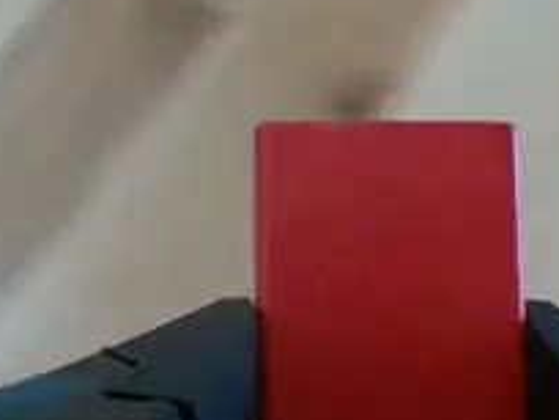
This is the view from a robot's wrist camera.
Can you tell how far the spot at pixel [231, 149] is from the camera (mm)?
200 millimeters.
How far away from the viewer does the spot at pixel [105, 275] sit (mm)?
187 millimeters.
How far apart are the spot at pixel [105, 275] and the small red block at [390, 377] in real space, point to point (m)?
0.104 meters.
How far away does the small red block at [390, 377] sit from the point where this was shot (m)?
0.094 meters.
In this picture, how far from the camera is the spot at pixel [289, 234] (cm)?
9.9 centimeters.
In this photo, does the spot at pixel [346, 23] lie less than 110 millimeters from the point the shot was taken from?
No.
